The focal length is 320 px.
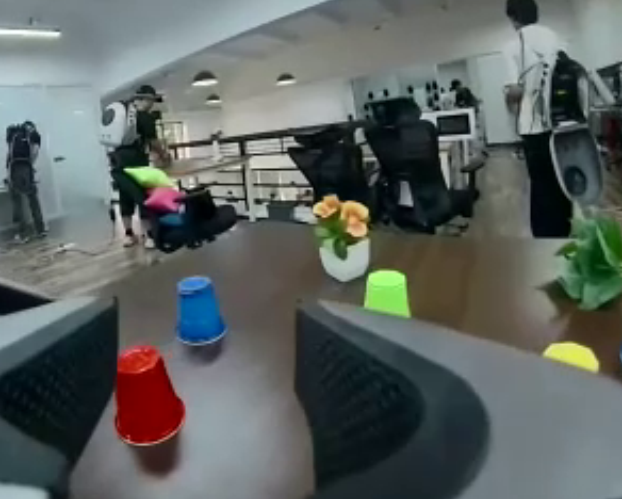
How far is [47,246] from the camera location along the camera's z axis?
3041 millimetres

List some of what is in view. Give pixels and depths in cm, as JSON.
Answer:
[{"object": "red cup", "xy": [145, 397], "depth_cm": 28.0}]

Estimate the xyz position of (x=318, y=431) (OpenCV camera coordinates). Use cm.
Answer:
(0.4, 5.4, 9.8)

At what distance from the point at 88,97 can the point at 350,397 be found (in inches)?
234.05

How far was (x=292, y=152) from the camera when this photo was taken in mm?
2094

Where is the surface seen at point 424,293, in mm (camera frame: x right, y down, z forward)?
(182, 73, 549)

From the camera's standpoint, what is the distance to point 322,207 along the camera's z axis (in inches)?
22.90

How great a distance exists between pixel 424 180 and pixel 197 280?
1.805 metres

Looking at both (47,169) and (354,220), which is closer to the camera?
(354,220)

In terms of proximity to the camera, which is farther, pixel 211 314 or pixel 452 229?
pixel 452 229

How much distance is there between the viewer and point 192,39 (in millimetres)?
3143

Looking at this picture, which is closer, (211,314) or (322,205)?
(211,314)

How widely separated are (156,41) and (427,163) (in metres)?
3.868

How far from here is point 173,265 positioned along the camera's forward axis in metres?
0.704

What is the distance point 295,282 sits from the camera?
24.32 inches

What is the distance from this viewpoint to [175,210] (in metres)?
1.943

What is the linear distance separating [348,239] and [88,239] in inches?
149.92

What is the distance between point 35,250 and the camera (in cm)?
285.9
